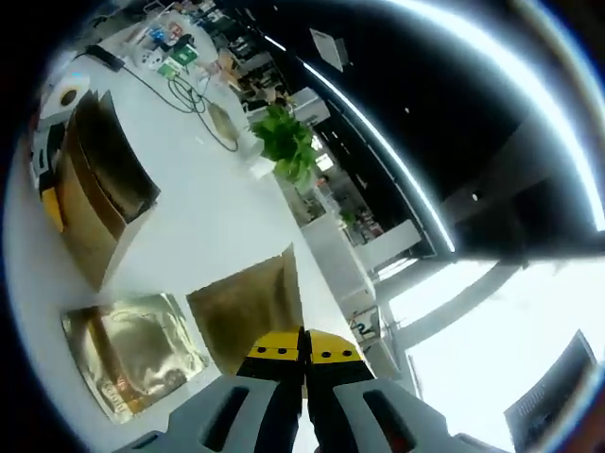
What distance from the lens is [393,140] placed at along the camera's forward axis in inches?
137.25

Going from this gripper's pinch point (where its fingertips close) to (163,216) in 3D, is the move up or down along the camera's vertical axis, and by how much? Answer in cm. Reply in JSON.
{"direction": "up", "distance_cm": 8.3}

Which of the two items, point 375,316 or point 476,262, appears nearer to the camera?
point 375,316

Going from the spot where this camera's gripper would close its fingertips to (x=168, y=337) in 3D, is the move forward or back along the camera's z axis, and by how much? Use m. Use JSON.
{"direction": "forward", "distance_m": 0.049}

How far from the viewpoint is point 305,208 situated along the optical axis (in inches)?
158.39

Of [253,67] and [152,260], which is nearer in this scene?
[152,260]

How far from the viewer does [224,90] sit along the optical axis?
1086 mm

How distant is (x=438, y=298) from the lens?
98.89 inches

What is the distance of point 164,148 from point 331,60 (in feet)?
13.653

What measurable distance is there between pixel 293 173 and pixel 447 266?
418.0 centimetres

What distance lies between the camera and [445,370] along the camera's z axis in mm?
1029

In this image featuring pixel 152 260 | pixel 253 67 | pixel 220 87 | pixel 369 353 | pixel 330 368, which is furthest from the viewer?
pixel 253 67

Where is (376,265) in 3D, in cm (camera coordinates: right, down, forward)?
(174.2, 89.0, 518.4)

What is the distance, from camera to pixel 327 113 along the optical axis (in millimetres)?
5092

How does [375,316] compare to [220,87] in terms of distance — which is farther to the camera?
[375,316]

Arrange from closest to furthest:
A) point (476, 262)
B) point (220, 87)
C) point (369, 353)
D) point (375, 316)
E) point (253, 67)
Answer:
point (220, 87) → point (369, 353) → point (375, 316) → point (476, 262) → point (253, 67)

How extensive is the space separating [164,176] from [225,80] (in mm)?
1134

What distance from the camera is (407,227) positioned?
5227 mm

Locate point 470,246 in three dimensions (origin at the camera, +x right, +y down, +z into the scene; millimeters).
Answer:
(3162, 281, 3098)

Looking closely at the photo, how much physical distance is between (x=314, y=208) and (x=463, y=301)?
3082 mm

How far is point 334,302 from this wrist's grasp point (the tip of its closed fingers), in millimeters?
850

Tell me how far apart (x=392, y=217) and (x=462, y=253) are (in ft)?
7.895

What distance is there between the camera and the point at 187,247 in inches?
12.02

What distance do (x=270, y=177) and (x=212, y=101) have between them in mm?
548

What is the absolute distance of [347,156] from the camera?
5625 mm

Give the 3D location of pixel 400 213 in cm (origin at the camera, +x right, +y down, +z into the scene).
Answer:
(255.1, -55.1, 541.1)

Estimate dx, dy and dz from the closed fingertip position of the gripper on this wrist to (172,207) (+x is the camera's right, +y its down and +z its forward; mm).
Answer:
(-272, -103, 180)
